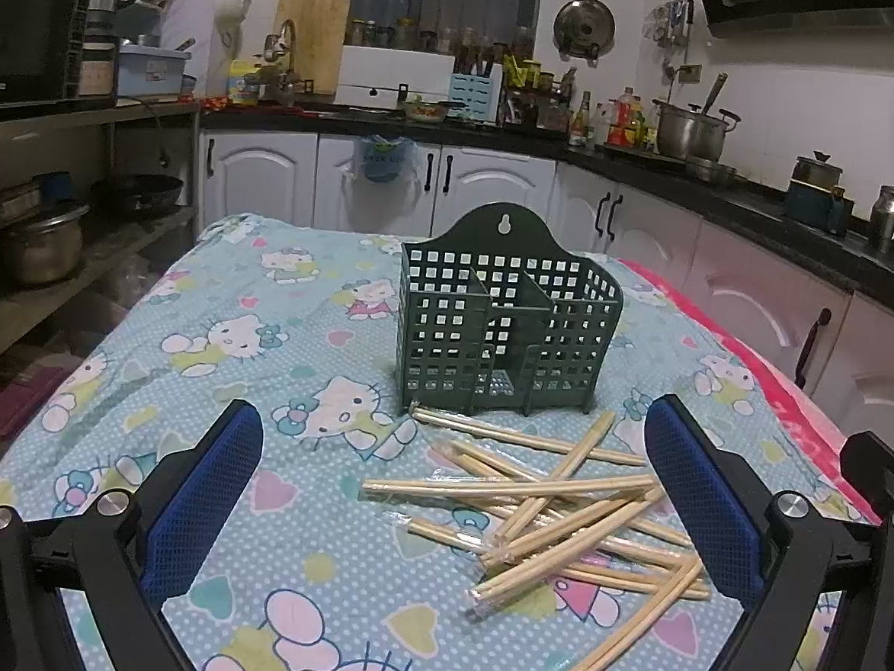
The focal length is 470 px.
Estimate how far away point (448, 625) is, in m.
0.19
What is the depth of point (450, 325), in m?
0.35
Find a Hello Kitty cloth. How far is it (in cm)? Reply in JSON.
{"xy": [334, 621], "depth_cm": 18.4}
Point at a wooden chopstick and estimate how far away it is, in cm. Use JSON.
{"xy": [614, 646], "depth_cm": 17.1}
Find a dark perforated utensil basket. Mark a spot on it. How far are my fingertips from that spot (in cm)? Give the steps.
Where the fingertips would meet: pixel (446, 402), depth: about 13.1 cm
Dark perforated utensil basket: pixel (521, 315), depth: about 35.4 cm
Forward = object depth - fingertip depth = 35.4 - 13.1 = 22.3 cm
Right of the fingertips: about 5.7 cm
Down from the fingertips: about -0.8 cm
Distance = sqrt(forward^2 + right^2 + down^2) = sqrt(22.3^2 + 5.7^2 + (-0.8)^2) = 23.0 cm
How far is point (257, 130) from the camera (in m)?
1.41
